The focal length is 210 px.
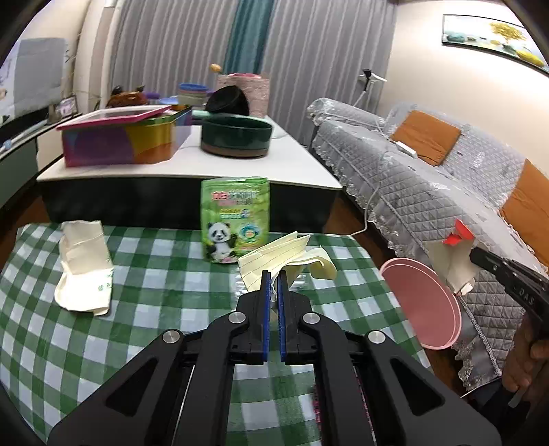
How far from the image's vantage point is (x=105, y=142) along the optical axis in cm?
24.1

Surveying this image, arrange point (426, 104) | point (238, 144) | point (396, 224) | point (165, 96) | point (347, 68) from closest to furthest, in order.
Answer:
point (238, 144) → point (396, 224) → point (426, 104) → point (165, 96) → point (347, 68)

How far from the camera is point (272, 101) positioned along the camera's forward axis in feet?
6.09

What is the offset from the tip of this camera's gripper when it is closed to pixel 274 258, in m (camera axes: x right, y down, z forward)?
(0.000, -0.011, 0.014)

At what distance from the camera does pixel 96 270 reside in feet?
0.70

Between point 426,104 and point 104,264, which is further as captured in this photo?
point 426,104

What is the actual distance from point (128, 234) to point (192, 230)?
11.3 centimetres

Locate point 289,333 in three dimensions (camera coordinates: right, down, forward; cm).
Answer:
(0.6, 4.2, 7.3)

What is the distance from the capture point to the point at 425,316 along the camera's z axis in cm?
40.8

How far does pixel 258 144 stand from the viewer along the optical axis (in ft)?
1.20

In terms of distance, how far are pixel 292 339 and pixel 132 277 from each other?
258 mm

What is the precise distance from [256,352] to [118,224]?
35.4 cm

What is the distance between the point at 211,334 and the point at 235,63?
2118 mm

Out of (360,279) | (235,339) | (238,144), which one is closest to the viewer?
(235,339)

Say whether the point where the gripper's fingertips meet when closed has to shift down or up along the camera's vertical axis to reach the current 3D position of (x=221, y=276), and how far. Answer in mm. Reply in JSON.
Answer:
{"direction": "down", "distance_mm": 36}

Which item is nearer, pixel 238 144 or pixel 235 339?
pixel 235 339

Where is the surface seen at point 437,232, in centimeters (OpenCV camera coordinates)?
(58.2, 3.1, 58.8)

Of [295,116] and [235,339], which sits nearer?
[235,339]

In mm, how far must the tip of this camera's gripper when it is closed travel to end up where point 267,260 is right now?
15

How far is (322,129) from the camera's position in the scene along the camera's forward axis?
150.9 centimetres

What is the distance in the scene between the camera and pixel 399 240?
0.78 meters

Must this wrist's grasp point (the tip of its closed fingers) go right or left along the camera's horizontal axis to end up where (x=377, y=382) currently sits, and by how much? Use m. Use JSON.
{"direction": "right", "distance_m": 0.032}

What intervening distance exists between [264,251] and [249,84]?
0.77m

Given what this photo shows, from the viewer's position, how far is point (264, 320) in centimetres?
7.9

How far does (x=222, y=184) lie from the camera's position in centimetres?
29.0

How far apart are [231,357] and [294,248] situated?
0.332 ft

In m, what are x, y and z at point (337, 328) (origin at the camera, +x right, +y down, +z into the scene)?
(0.024, 0.040, 0.070)
